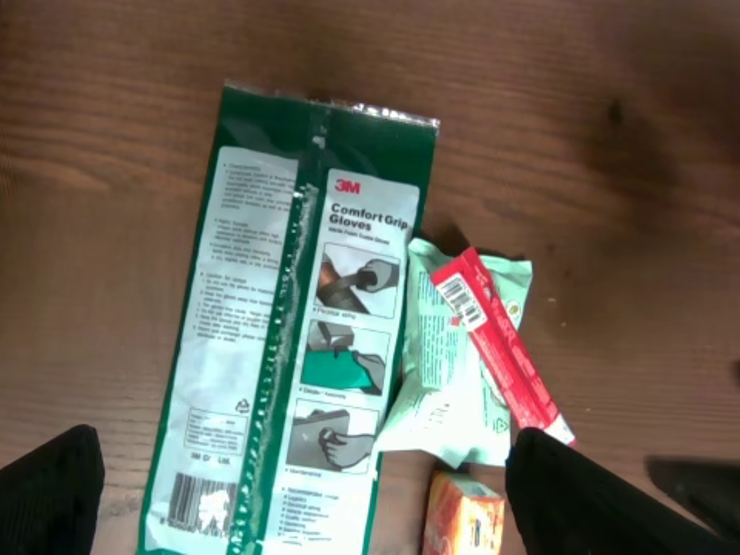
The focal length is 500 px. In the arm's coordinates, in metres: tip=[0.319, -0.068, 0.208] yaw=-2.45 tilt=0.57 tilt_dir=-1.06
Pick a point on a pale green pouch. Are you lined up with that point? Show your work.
Pale green pouch: pixel (449, 413)
Where the gripper would land: (260, 371)
Offset right in the picture: about 0.107 m
Offset up in the picture: about -0.023 m
Picture right, in the arm's axes = (cos(yaw), sin(yaw)) = (cos(-2.45), sin(-2.45)) = (-0.770, -0.638)
Picture up, in the arm's axes = (-sin(yaw), cos(yaw)) = (0.638, -0.770)
Move = offset right * picture right + offset up * picture up = 0.107 * (-0.770, -0.638) + (-0.023) * (0.638, -0.770) = (-0.097, -0.051) m
New position = tip + move = (0.319, -0.068) + (-0.097, -0.051) = (0.222, -0.119) m
Length of the move = sqrt((-0.097)^2 + (-0.051)^2) = 0.110 m
Lined up (within 0.02 m)? 0.110 >= 0.02, so no
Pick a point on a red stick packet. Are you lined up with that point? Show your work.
Red stick packet: pixel (463, 279)
Where the gripper would land: (260, 371)
Offset right in the picture: about 0.114 m
Offset up in the picture: about 0.054 m
Picture right, in the arm's axes = (cos(yaw), sin(yaw)) = (cos(-2.45), sin(-2.45)) = (-0.770, -0.638)
Picture up, in the arm's axes = (-sin(yaw), cos(yaw)) = (0.638, -0.770)
Move = offset right * picture right + offset up * picture up = 0.114 * (-0.770, -0.638) + 0.054 * (0.638, -0.770) = (-0.053, -0.114) m
New position = tip + move = (0.319, -0.068) + (-0.053, -0.114) = (0.266, -0.182) m
Length of the move = sqrt((-0.053)^2 + (-0.114)^2) = 0.126 m
Lined up (within 0.02 m)? 0.126 >= 0.02, so no
